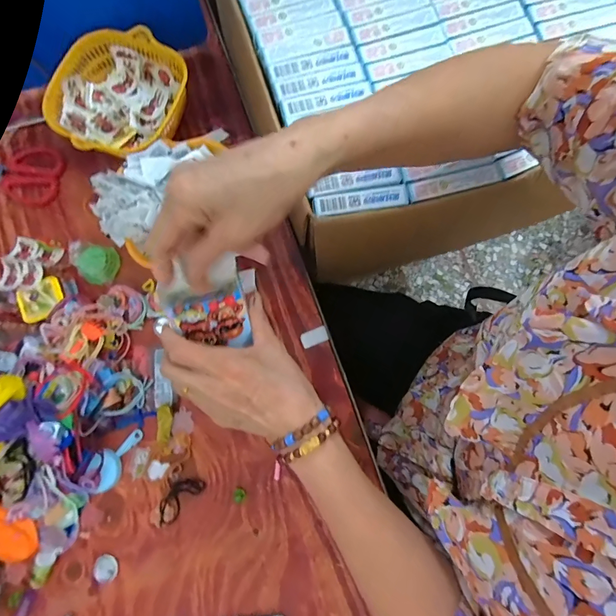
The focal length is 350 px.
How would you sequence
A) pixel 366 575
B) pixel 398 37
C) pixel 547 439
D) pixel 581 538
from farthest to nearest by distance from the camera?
pixel 398 37 > pixel 366 575 > pixel 547 439 > pixel 581 538

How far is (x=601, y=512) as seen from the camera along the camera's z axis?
0.19m

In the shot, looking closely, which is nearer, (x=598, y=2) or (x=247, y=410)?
(x=247, y=410)

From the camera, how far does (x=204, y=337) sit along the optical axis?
12.17 inches

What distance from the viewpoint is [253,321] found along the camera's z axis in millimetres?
319

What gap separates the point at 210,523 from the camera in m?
0.38

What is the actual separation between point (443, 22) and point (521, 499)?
0.44 meters

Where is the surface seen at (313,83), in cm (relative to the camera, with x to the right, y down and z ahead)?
(0.5, -22.3, 35.2)

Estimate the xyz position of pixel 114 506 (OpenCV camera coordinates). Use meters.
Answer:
(-0.210, 0.216, 0.386)

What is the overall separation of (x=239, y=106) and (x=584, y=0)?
397 mm

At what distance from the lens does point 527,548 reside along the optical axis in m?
0.21

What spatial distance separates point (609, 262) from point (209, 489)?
40.7cm

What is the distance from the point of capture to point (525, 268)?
1081 millimetres

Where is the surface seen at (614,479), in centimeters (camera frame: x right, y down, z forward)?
(16.1, 9.0, 18.7)

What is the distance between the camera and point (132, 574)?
37.2 centimetres

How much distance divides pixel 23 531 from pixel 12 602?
65mm

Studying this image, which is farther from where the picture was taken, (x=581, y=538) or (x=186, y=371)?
(x=186, y=371)

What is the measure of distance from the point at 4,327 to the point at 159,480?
0.836ft

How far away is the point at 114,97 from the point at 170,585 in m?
0.56

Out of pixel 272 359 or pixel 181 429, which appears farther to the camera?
pixel 181 429

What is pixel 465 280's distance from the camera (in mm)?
1078

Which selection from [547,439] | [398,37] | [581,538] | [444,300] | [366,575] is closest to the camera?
[581,538]

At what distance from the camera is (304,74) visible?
0.35 m
